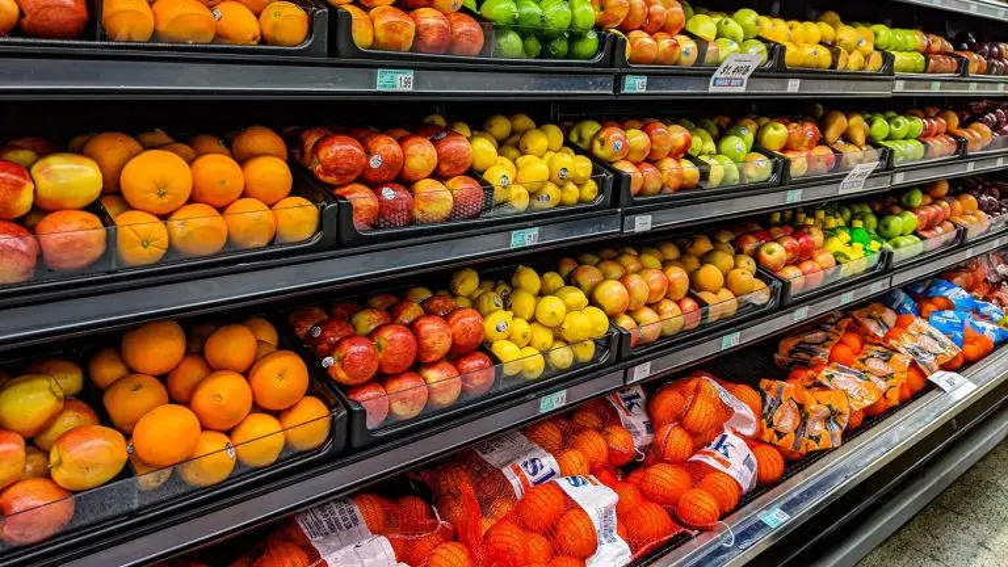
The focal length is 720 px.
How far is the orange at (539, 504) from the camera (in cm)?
182.6
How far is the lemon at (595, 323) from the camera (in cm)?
205.1
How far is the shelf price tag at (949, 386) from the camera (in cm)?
301.2
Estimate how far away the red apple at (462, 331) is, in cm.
179.3
